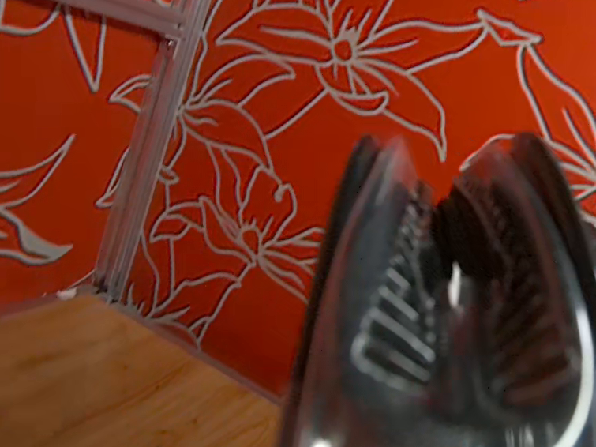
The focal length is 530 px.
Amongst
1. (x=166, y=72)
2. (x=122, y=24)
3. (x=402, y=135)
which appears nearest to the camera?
(x=402, y=135)

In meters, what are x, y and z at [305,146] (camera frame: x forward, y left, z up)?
(0.813, -0.020, 0.107)

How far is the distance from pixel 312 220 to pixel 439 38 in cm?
30.9

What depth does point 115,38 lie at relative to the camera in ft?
2.627

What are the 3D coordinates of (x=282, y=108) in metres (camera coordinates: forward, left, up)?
(0.824, 0.013, 0.159)

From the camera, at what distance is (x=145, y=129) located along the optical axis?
35.66 inches

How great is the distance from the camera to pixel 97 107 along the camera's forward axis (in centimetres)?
83.2

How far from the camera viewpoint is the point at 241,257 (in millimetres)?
887

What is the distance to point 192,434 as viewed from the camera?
67.8 cm

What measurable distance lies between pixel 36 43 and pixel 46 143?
12.3 centimetres

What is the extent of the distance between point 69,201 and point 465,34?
594 mm

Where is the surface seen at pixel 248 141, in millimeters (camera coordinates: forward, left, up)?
(858, 63, 116)

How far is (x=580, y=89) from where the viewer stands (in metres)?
0.613

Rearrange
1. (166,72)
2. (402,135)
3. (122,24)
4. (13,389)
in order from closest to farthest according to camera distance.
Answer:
(13,389) → (402,135) → (122,24) → (166,72)

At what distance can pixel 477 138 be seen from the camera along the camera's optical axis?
0.685 metres

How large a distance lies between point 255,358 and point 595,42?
0.669 m

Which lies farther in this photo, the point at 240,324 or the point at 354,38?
the point at 240,324

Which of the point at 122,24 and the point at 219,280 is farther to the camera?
the point at 219,280

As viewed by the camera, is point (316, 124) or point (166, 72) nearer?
point (316, 124)

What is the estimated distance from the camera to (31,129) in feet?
2.519

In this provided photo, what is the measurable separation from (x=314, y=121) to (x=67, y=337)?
416 mm

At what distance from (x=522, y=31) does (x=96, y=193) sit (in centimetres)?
65.1

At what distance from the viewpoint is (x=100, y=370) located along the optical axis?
2.443 feet
